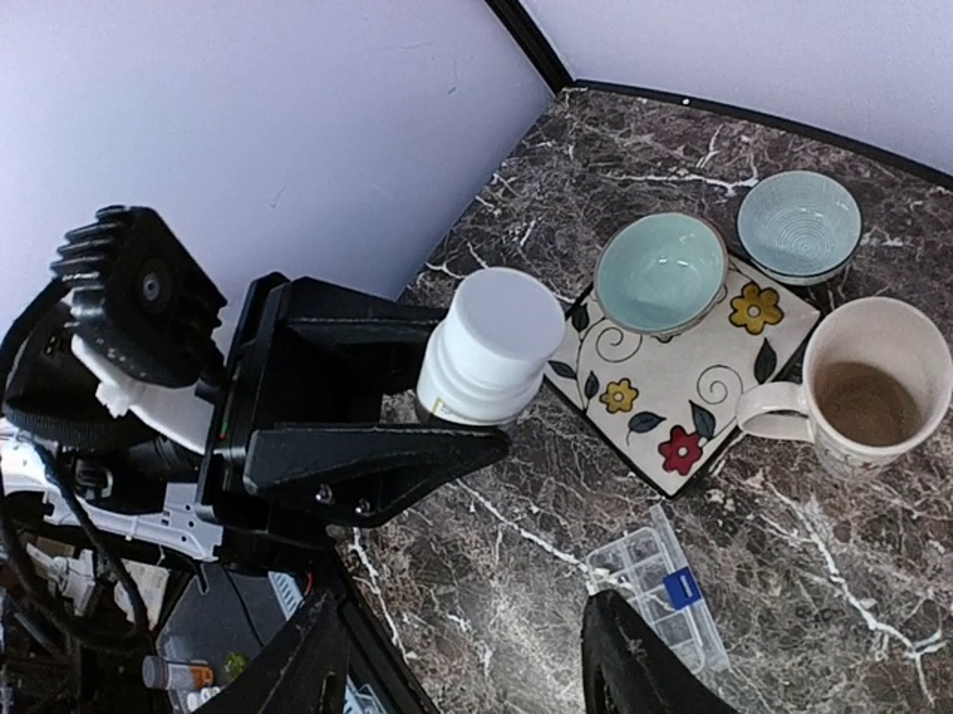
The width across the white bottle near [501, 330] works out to 2.8 cm.
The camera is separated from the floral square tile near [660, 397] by 42.4 cm.
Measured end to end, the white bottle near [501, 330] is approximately 4.5 cm.
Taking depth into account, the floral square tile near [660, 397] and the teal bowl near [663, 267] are 11.9 cm apart.
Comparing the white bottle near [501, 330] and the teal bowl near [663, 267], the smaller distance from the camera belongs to the white bottle.
